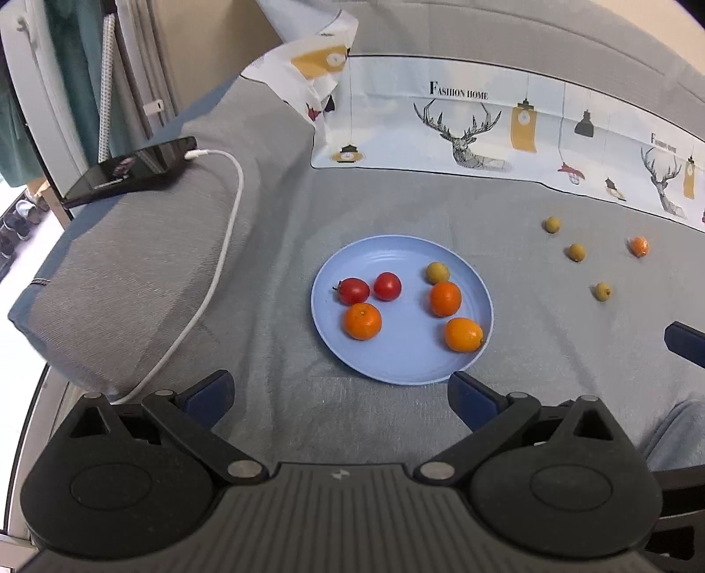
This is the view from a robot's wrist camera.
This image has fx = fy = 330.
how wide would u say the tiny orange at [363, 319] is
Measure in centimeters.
about 3.8 cm
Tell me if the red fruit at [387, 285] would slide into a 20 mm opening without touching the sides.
no
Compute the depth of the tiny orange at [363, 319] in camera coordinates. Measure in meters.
about 0.322 m
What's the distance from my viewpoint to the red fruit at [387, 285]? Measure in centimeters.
about 35.5 cm
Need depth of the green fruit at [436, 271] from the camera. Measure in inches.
about 14.6 in
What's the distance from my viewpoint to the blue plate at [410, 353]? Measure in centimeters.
about 32.4 cm
